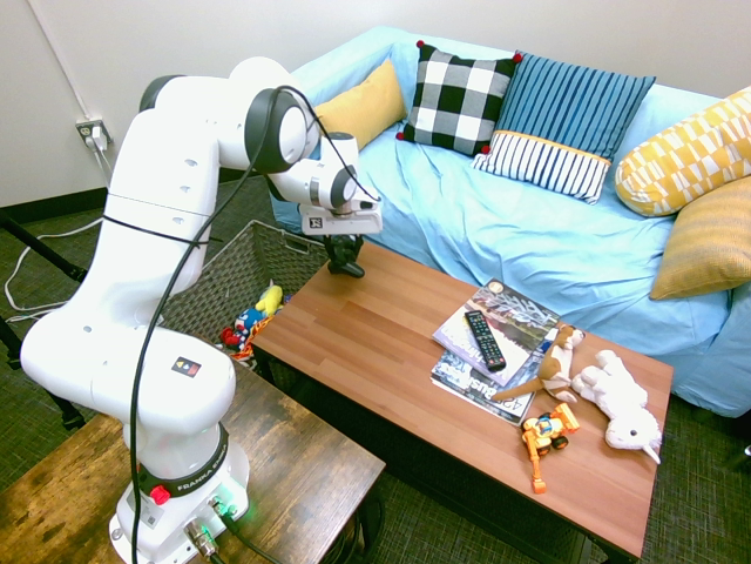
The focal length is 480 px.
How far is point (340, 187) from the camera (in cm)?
98.5
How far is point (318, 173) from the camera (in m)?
0.988
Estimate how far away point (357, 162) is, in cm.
106.6
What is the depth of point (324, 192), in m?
0.986
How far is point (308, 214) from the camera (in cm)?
115.2
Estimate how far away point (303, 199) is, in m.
1.011
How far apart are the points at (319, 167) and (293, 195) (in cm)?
8.1
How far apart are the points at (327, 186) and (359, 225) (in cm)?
21.6
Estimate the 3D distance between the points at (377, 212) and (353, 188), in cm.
13.3
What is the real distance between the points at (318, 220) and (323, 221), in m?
0.012
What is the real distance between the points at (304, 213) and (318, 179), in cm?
18.1
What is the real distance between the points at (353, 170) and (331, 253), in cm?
28.3
